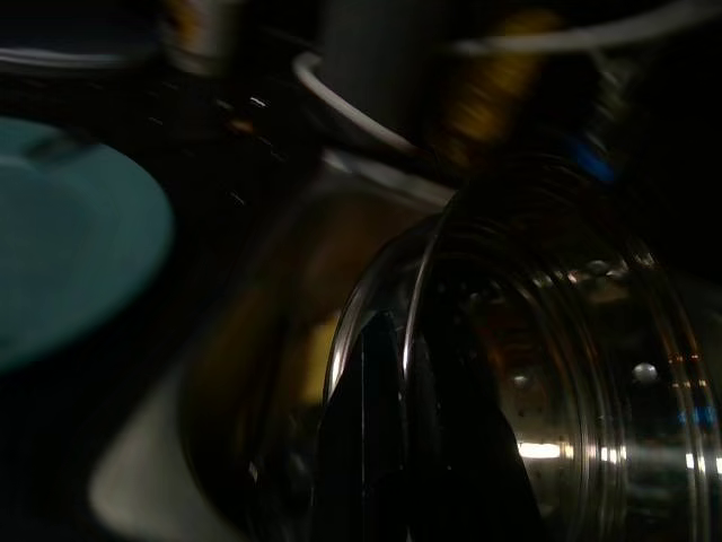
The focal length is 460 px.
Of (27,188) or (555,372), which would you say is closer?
(555,372)

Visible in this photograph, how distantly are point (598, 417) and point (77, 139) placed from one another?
350mm

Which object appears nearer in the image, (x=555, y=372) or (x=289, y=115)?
(x=555, y=372)

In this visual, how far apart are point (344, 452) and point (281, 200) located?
0.32 m

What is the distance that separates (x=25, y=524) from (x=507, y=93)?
479 millimetres

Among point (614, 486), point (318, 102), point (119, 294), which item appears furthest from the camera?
point (318, 102)

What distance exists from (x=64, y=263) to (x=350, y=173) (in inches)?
11.41

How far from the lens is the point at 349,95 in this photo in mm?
434

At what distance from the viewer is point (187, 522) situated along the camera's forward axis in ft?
0.60

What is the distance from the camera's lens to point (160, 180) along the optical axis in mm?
330

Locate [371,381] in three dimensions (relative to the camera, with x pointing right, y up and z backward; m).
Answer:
(0.002, -0.021, -0.080)

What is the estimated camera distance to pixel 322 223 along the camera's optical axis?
40.7 cm

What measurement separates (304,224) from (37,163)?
18.5cm

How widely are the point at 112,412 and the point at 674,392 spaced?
232 mm

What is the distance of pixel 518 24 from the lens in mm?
434

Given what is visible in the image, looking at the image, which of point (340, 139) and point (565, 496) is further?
point (340, 139)

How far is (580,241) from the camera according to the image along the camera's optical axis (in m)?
0.19

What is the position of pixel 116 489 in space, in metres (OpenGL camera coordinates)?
(-0.094, -0.088, -0.176)

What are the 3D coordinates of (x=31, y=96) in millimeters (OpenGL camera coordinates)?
(-266, 132, -371)

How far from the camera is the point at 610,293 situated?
0.20 metres

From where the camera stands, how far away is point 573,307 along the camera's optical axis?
0.20m

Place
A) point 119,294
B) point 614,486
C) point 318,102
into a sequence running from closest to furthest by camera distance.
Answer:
1. point 614,486
2. point 119,294
3. point 318,102

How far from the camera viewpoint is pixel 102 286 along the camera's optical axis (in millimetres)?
228
